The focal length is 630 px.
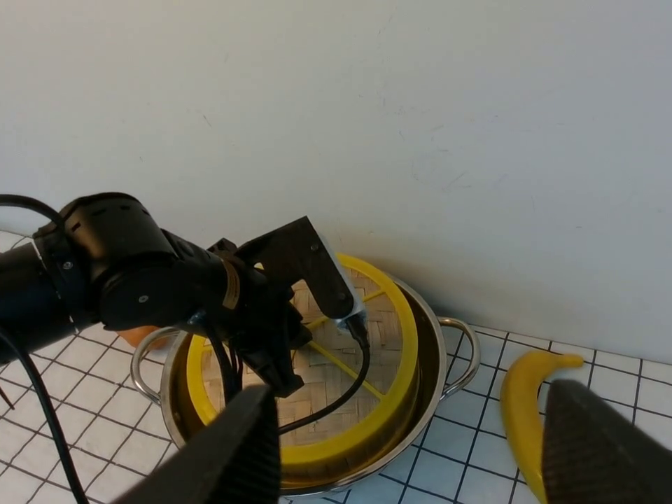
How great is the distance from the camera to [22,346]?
359mm

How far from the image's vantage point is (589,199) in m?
0.56

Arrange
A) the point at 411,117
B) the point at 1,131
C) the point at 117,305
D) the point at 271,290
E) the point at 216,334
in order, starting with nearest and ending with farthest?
the point at 117,305
the point at 216,334
the point at 271,290
the point at 411,117
the point at 1,131

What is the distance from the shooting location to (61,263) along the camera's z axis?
13.95 inches

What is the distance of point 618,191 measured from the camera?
21.33 inches

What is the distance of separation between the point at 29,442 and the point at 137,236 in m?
0.42

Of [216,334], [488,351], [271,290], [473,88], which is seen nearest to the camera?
[216,334]

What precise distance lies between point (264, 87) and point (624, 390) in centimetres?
47.6

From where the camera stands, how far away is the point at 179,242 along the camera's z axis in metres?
0.41

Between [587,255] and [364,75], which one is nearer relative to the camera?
[364,75]

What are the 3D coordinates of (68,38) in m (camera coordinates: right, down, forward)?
(-0.260, -0.209, 0.652)

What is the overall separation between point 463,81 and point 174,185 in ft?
1.24

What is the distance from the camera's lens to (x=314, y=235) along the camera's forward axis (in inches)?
19.06

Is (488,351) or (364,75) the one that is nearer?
(364,75)

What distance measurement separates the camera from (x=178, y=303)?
0.39 m

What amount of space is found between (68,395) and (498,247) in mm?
490

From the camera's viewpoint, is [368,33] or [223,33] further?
[223,33]

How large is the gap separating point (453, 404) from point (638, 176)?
0.29 m

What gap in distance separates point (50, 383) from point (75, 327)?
1.349 ft

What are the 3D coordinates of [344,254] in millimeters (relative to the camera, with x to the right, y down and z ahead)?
(10, 3, 685)

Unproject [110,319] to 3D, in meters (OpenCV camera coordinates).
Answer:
(-0.125, 0.038, 0.366)

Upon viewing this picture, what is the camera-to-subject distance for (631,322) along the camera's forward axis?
64.1cm

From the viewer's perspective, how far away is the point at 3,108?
0.77m
